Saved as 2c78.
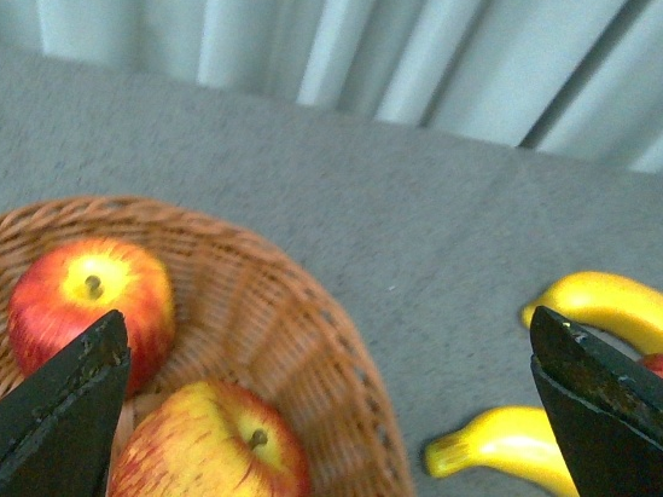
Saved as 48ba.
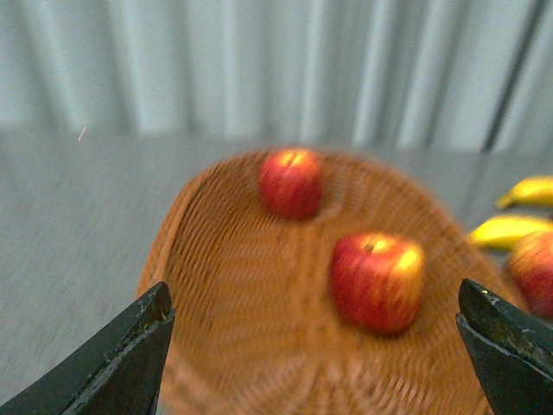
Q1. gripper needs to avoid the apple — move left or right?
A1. Left.

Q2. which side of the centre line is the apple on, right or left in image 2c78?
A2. Left.

